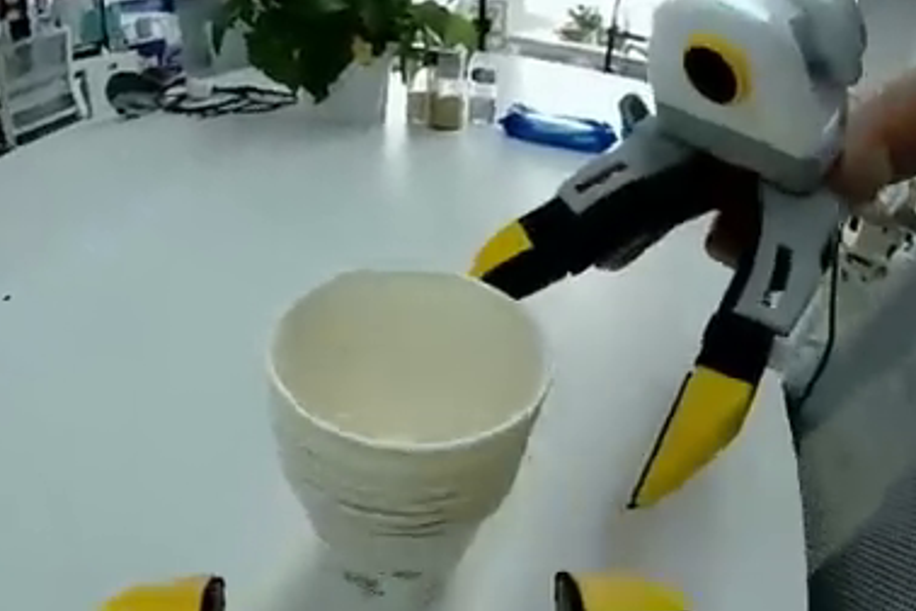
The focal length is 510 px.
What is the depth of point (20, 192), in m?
0.560
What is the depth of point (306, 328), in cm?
14.8
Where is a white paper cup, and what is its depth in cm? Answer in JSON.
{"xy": [408, 374], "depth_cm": 16.5}
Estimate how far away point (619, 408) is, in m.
0.278
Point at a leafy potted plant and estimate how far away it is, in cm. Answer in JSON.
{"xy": [328, 18], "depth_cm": 56.9}
